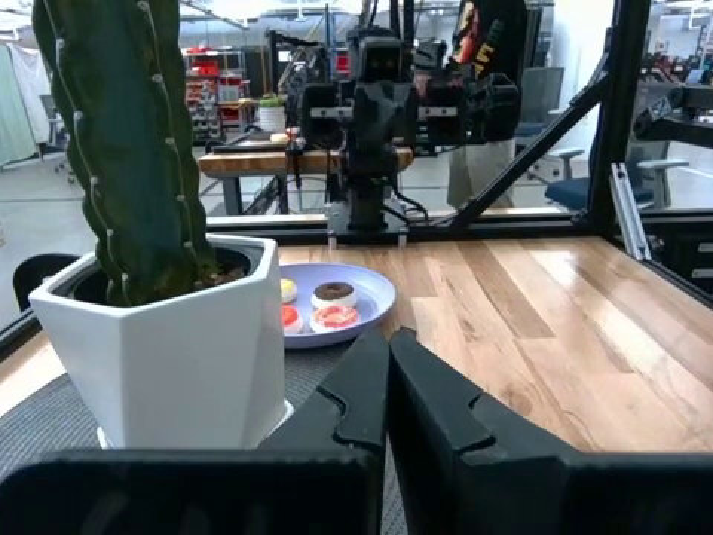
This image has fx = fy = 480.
Checking: how far is the surface at (712, 305) from my camera right now? Give it in cm.

The camera is separated from the surface at (712, 305) by 52.0 cm.

Compare the depth of the surface at (12, 48) and the surface at (72, 440); which is closer to the camera?

In the comparison between the surface at (12, 48) and the surface at (72, 440), the closer to the camera is the surface at (72, 440).

Which one is closer to the lens, the surface at (588, 280) or the surface at (676, 52), in this image?

Of the surface at (676, 52) and the surface at (588, 280), the one nearer the lens is the surface at (588, 280).

Need depth of the surface at (39, 370) from the camera. Give it in cm.

The range from the camera to the surface at (39, 370) is 41.8 cm.

How far away from the viewer does the surface at (230, 182) sit? Give it in cm.

Looking through the camera, the surface at (230, 182) is about 154.8 cm away.

Straight-line distance, the surface at (230, 182) to the surface at (712, 305)? Give it in cm.

The vector from the surface at (230, 182) to the surface at (712, 305) has a length of 133.4 cm.

how far away is the surface at (39, 370) from the surface at (588, 280)
Give it in cm.

The direct distance between the surface at (588, 280) and the surface at (39, 370) works out to 59.8 cm.

